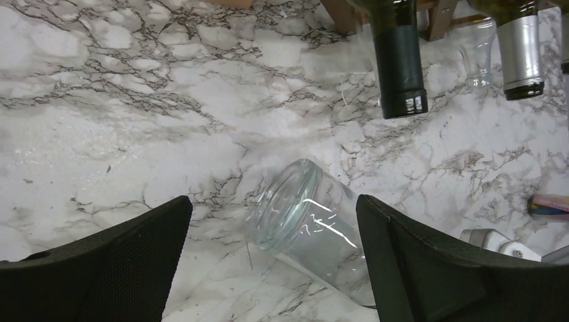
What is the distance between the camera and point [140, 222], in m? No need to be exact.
0.10 meters.

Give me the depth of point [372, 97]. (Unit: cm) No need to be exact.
38 centimeters.

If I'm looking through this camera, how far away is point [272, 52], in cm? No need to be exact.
32 centimeters.

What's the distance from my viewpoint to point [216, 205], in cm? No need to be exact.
29 centimeters.

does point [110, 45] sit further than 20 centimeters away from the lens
Yes.

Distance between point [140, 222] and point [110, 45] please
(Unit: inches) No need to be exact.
9 inches.

